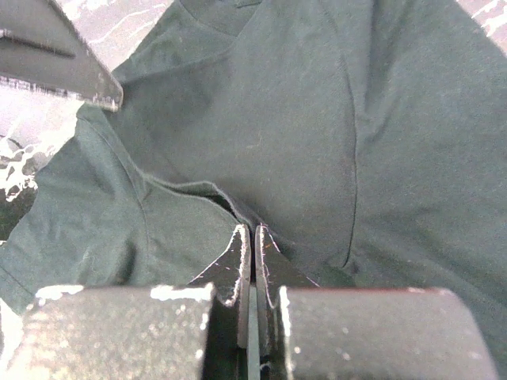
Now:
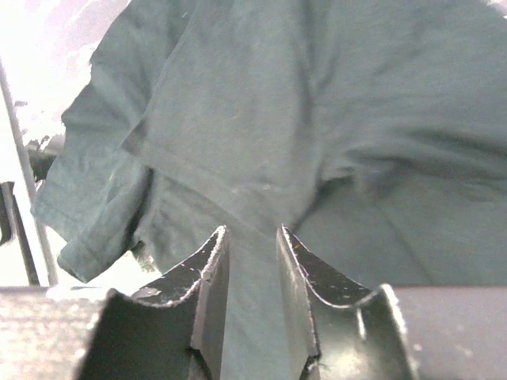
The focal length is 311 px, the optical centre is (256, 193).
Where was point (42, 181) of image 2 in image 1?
[3, 243]
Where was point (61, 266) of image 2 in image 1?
hidden
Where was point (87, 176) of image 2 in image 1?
[57, 247]
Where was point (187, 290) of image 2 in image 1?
on the gripper
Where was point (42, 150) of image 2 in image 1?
[8, 204]
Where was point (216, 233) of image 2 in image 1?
on the gripper
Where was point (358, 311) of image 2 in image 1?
on the gripper
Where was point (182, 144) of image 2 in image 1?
[172, 232]
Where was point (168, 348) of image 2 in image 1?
on the gripper
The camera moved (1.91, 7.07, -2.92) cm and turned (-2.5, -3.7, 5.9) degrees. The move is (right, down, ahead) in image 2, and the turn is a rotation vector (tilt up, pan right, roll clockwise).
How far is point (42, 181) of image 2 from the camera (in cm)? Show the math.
In image 1: (3, 243)
Lens distortion: small
Corrected for the turn = (3, 243) rotated by (2.5, 3.7, -5.9) degrees = (42, 250)
Parallax in y = 250 - 181 = 69 px
Pixels from centre = 250 - 193 = 57 px
Depth = (focal length * move down - pixels from centre * move ahead) / parallax = (311 * 7.07 - 57 * (-2.92)) / 69 = (2198.77 - (-166.44)) / 69 = 2365.21 / 69 = 34.3 cm
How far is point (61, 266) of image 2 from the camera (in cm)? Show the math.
In image 1: hidden, so can't triangulate
Depth by eye ~ 30.7 cm
